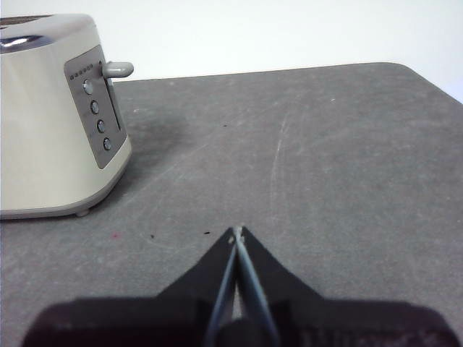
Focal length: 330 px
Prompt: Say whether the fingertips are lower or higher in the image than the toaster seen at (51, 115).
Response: Lower

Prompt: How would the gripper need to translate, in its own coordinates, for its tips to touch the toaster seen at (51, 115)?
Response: Left: 16 centimetres, up: 2 centimetres, forward: 18 centimetres

